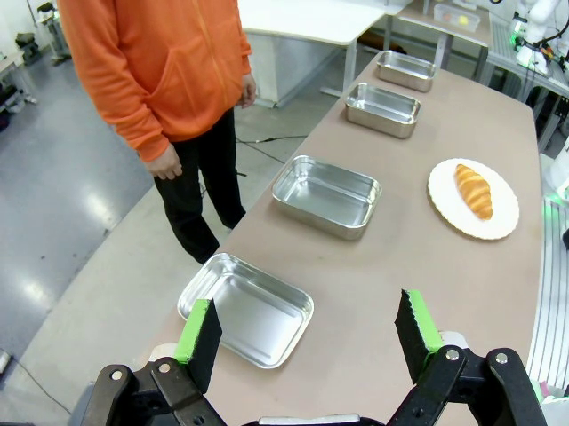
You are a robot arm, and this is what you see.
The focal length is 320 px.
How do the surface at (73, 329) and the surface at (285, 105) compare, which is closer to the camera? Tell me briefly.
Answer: The surface at (73, 329).
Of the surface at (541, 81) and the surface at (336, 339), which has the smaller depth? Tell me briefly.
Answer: The surface at (336, 339), by the look of it.
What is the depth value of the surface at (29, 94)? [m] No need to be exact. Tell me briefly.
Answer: Looks like 2.9 meters.
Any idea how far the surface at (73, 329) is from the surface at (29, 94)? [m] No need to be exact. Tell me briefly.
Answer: Looks like 3.3 meters.
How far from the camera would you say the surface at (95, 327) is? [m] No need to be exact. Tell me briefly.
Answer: Looks like 1.4 meters.
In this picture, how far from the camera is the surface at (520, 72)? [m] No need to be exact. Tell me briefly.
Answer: Roughly 1.3 meters from the viewpoint.
